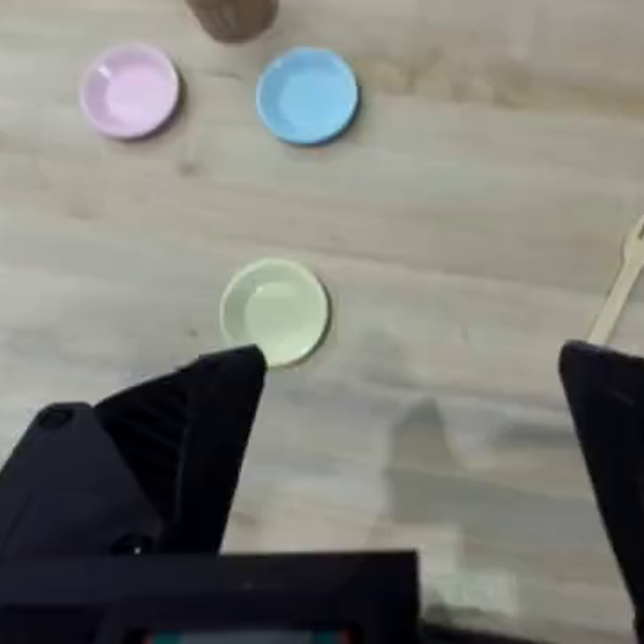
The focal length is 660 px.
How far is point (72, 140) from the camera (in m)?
0.522
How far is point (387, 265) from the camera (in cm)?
48.6
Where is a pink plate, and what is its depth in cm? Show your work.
Position in the image: (129, 93)
Edges: (81, 93), (179, 93)
Apparent span = 179 − 81 = 98 px
Real span ≈ 8.1 cm
Distance from the camera = focal length × real span / apparent span = 660 × 8.1 / 98 = 54.6 cm
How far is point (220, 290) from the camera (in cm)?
49.0
